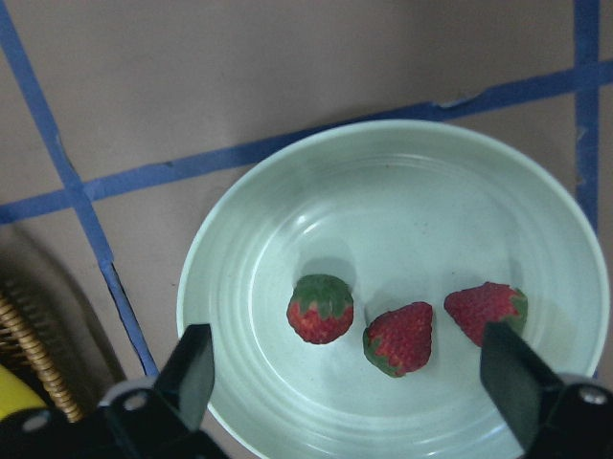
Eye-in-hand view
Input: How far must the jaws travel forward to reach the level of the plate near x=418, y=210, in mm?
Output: 53
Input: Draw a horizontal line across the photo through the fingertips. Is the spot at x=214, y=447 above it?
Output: No.
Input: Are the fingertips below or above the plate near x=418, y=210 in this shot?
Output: Below.
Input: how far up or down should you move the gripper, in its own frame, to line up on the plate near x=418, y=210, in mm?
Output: up by 37
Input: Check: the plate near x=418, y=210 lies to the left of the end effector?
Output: No.
